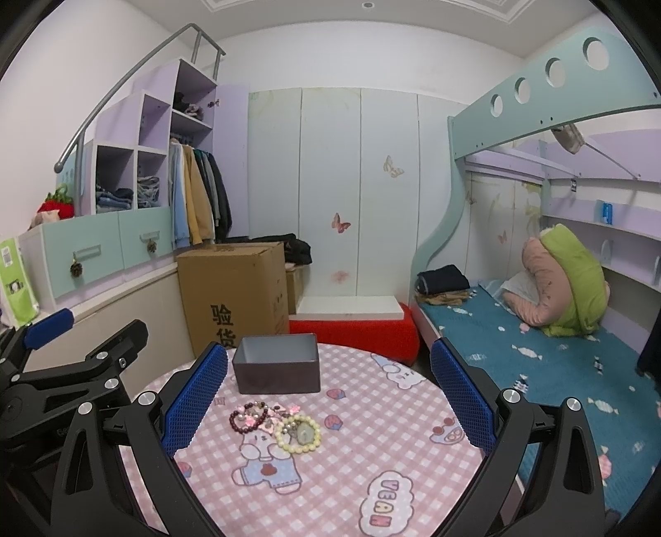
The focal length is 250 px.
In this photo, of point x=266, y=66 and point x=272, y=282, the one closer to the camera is point x=272, y=282.
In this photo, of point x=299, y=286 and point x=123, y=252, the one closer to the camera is point x=123, y=252.
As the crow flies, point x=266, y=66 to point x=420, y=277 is 187 centimeters.
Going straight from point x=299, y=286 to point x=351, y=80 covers 149 centimeters.
